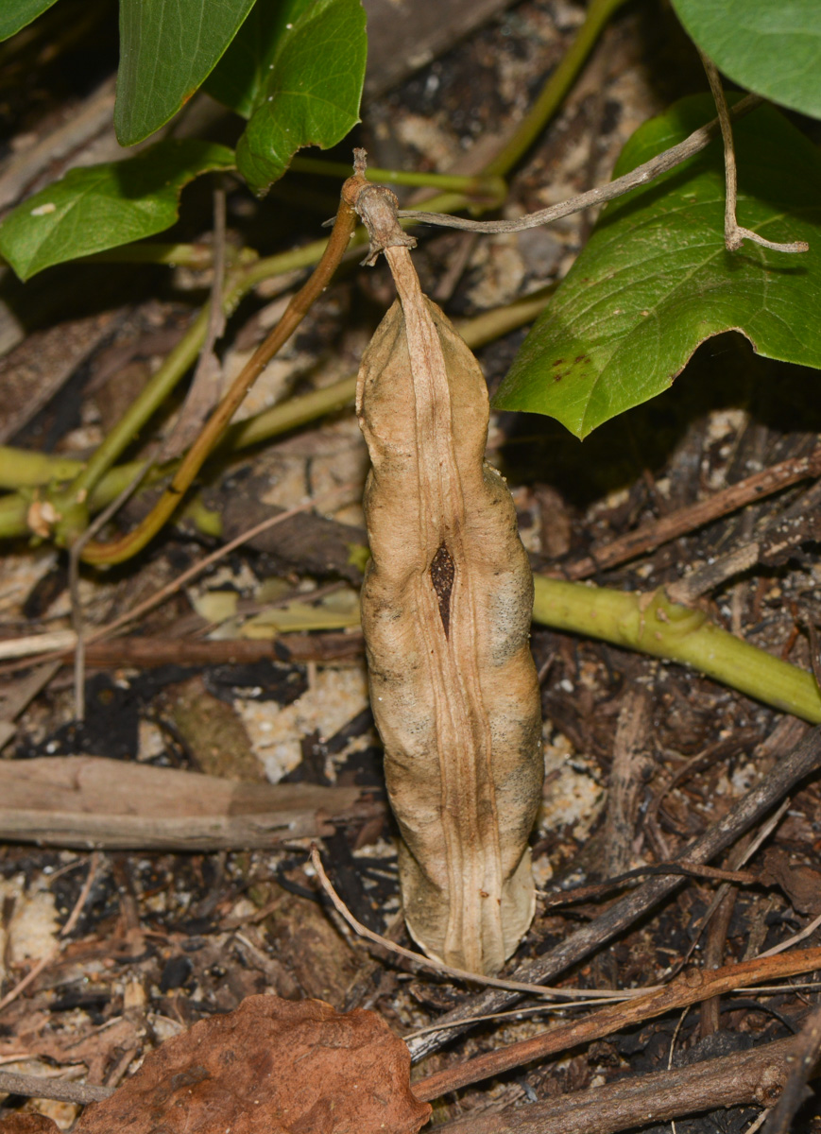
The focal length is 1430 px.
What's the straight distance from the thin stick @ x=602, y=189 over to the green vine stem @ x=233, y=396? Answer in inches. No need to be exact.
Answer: Looks like 3 inches.
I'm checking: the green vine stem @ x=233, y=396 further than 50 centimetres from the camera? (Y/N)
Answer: N
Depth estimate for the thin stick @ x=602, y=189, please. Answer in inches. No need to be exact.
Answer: It's about 8 inches away.
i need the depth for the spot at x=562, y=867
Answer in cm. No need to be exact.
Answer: Its depth is about 25 centimetres.
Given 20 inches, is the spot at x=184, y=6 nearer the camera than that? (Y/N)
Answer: Y
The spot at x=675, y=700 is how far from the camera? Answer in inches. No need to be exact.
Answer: 10 inches from the camera.
